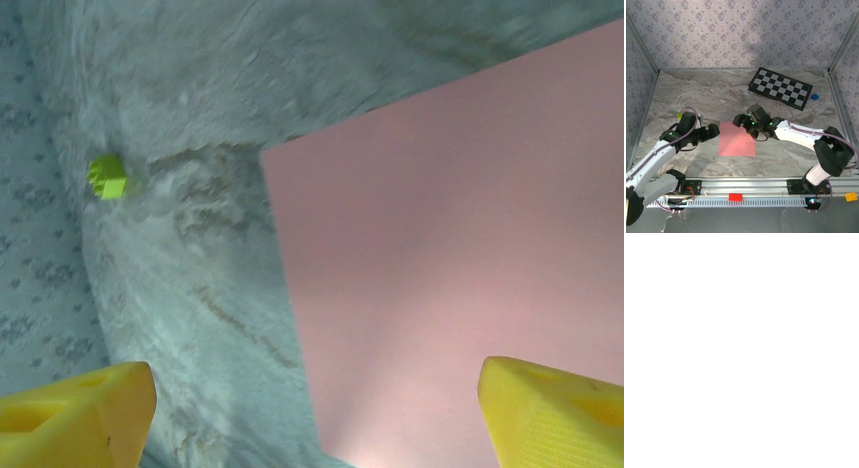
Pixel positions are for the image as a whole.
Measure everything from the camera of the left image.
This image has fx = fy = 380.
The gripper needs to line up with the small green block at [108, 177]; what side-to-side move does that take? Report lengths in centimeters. 19.9 to the left
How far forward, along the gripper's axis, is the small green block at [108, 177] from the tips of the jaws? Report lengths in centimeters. 28.8
